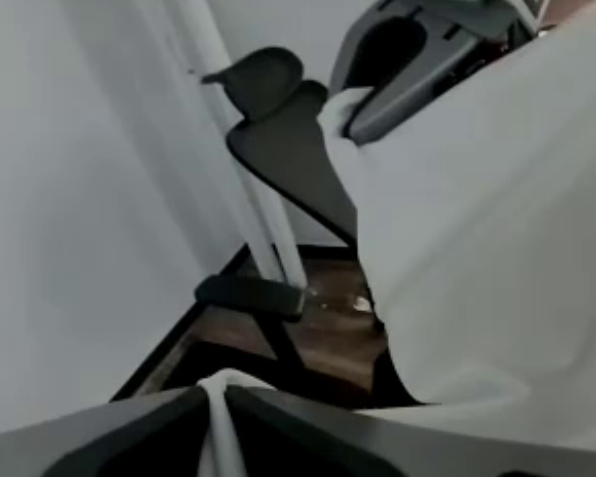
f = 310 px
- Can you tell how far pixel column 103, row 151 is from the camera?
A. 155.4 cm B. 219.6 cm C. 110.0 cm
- C
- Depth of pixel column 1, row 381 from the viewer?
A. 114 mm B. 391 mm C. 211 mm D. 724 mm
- D
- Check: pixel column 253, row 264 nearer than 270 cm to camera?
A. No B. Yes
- B
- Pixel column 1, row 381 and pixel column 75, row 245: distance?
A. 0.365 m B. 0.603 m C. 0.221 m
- B
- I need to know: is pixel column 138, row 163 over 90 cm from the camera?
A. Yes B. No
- A
